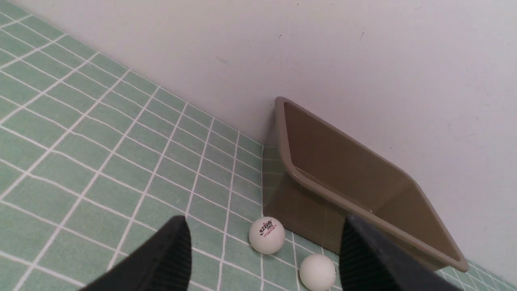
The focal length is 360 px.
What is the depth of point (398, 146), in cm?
63.3
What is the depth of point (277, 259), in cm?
41.1
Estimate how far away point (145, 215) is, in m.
0.35
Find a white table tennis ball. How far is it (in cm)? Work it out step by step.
Pixel: (266, 230)
Edges: (266, 216), (266, 254)
Apparent size = 254 − 216 = 38 px
Real size ≈ 3.9 cm
Depth = focal length × real size ÷ apparent size = 360 × 3.9 ÷ 38 = 36.9 cm
